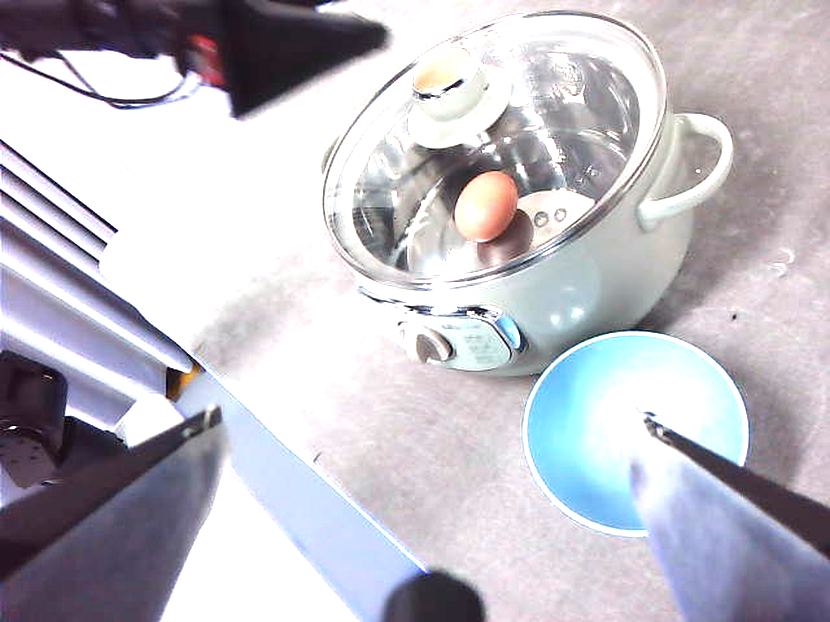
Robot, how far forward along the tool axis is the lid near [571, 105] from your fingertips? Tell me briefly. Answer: Approximately 33.3 cm.
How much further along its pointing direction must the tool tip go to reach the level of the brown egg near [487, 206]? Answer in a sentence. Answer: The brown egg near [487, 206] is 31.2 cm ahead.
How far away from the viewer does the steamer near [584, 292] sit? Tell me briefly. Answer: Depth: 34.6 cm.
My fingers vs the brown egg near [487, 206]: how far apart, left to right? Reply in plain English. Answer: 4.6 cm to the right to line up with the brown egg near [487, 206].
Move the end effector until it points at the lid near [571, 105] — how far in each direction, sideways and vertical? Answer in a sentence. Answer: It needs 10.6 cm to the right and 5.6 cm up.
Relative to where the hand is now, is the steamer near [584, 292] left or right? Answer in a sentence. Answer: Pretty sure it's right.
